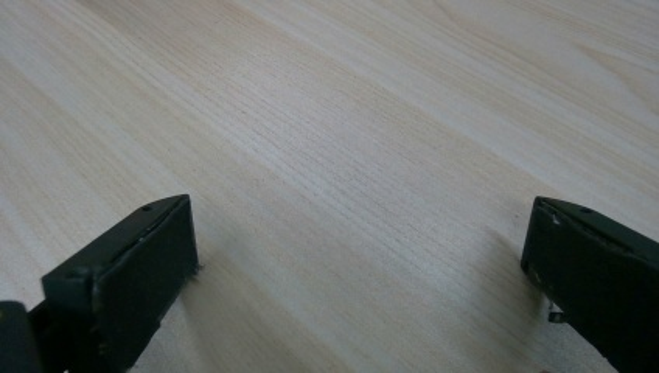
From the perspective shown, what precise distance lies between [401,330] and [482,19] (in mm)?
134

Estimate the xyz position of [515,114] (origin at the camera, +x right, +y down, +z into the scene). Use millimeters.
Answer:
(69, -27, 125)

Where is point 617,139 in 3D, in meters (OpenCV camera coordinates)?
(0.104, -0.017, 0.121)

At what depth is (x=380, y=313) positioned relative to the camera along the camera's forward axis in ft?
0.313

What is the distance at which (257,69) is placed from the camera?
134 millimetres

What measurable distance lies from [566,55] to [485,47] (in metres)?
0.033

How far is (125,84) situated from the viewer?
0.130 metres

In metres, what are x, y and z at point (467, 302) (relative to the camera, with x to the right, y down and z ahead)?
(0.040, 0.033, 0.097)

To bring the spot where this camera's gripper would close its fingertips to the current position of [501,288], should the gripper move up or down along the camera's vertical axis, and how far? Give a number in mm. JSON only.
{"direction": "down", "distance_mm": 23}

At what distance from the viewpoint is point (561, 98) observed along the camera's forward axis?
0.128m

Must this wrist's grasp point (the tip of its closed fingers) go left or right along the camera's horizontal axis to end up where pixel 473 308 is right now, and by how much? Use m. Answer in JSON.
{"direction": "right", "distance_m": 0.032}

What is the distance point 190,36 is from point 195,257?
97 mm

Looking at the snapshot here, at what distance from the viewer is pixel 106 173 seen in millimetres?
113

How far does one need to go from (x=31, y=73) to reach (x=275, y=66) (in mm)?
95

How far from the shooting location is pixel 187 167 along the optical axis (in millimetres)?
115

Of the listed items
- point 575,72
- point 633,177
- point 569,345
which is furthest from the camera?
point 575,72

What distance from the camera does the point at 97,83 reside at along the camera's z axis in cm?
13.0

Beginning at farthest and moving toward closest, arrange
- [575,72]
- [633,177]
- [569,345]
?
[575,72] → [633,177] → [569,345]

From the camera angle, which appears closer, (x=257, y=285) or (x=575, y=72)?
(x=257, y=285)

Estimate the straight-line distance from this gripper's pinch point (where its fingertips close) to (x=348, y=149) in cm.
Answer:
2.0

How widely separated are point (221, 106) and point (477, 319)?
0.110 meters

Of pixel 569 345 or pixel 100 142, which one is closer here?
pixel 569 345

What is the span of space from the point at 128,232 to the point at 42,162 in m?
0.079

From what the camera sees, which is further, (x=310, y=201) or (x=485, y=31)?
(x=485, y=31)

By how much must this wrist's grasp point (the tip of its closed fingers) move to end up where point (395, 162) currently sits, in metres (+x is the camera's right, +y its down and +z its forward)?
(0.014, -0.015, 0.004)

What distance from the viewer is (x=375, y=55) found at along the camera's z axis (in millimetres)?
137

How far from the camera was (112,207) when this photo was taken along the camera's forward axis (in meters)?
0.108
